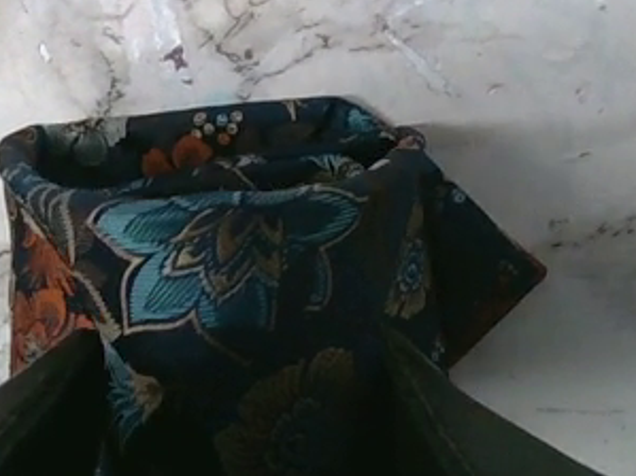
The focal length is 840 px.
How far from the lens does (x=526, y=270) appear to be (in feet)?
0.570

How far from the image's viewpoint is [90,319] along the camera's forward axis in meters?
0.139

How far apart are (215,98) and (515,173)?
70mm

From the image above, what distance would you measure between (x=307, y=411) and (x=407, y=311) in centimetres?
2.9

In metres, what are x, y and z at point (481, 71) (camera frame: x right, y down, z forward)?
(0.033, -0.034, 0.170)

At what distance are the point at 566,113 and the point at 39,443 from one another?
116 millimetres

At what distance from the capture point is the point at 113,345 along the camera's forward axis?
128mm

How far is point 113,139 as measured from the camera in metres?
0.187

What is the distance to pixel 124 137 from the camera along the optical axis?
18.8cm

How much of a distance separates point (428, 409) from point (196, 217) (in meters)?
0.043

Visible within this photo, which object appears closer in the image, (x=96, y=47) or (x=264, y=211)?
(x=264, y=211)

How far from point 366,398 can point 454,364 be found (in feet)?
0.194

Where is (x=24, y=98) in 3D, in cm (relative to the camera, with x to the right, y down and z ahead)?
(-7.6, -3.6, 21.3)

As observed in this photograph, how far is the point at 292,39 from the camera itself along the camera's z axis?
183 millimetres

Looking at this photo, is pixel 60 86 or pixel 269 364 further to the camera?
pixel 60 86

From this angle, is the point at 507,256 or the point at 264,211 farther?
the point at 507,256

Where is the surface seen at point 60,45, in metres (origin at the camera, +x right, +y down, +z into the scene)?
(-0.064, -0.048, 0.205)

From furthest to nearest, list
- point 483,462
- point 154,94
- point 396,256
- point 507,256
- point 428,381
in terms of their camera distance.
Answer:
point 154,94 > point 507,256 > point 396,256 > point 428,381 > point 483,462

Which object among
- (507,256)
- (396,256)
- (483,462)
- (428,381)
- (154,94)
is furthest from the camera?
(154,94)

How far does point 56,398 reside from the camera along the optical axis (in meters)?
0.113

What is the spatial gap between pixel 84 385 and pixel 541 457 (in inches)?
2.87

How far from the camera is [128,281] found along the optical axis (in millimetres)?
125

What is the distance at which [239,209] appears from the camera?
121mm
